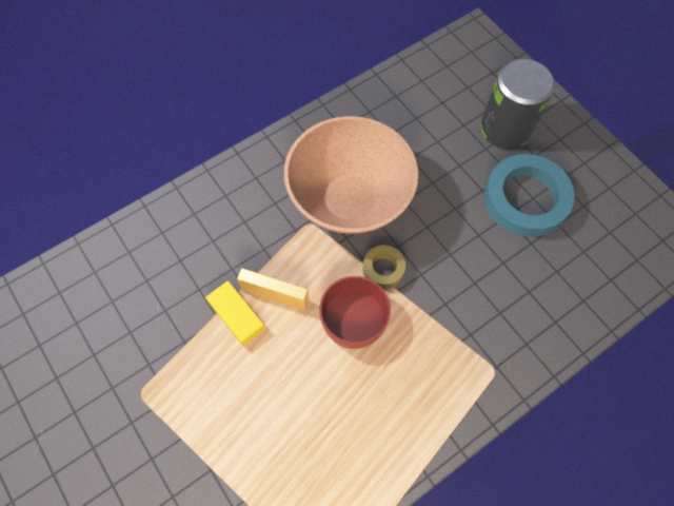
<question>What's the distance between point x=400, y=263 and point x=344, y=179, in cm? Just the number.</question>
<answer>14.8</answer>
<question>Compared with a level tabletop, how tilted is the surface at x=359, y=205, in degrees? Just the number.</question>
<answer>0</answer>
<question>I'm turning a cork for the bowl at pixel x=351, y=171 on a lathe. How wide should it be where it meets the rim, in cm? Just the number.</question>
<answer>16.0</answer>
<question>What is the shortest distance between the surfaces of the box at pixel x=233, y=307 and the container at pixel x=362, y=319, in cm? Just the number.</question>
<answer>6.9</answer>
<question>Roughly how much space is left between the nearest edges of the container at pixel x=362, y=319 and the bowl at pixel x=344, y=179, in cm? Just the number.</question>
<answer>5.3</answer>
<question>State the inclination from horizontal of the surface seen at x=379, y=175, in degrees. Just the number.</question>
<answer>48</answer>
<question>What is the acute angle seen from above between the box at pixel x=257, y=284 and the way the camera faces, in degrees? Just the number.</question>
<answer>73</answer>
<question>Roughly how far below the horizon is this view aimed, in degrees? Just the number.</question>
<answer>66</answer>
